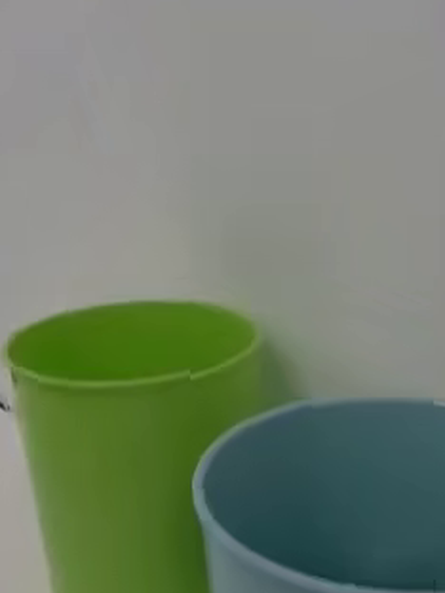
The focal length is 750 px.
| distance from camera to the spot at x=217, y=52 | 0.504m |
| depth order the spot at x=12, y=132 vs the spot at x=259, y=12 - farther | the spot at x=12, y=132 |
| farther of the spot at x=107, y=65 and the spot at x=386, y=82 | the spot at x=107, y=65 |
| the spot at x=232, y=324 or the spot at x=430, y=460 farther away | the spot at x=232, y=324 |
